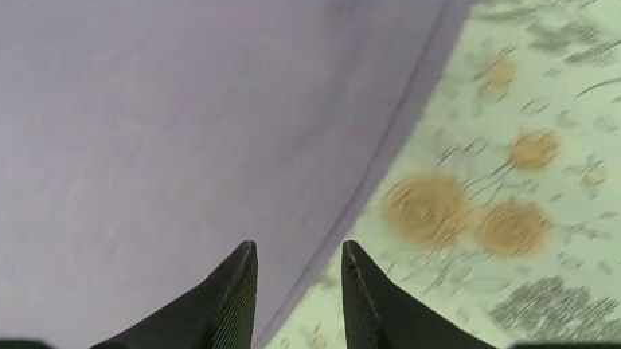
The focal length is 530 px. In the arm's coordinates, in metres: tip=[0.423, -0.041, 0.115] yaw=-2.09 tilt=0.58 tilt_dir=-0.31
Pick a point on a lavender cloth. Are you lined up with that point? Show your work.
Lavender cloth: pixel (148, 63)
Going straight down, the gripper lands at: (331, 158)
Gap right in the picture ≈ -0.087 m
Gap up in the picture ≈ 0.043 m
Picture right, in the arm's axes = (cos(yaw), sin(yaw)) = (cos(-2.09), sin(-2.09)) = (-0.496, -0.868)
Picture up, in the arm's axes = (-sin(yaw), cos(yaw)) = (0.868, -0.496)
Move = gap right · picture right + gap up · picture up = -0.087 · (-0.496, -0.868) + 0.043 · (0.868, -0.496) = (0.080, 0.054) m
Goal = tip + move = (0.423, -0.041) + (0.080, 0.054) = (0.503, 0.013) m
Distance to move = √(0.080² + 0.054²) = 0.097 m
Lined up (within 0.02 m)? 0.097 ≥ 0.02, so no
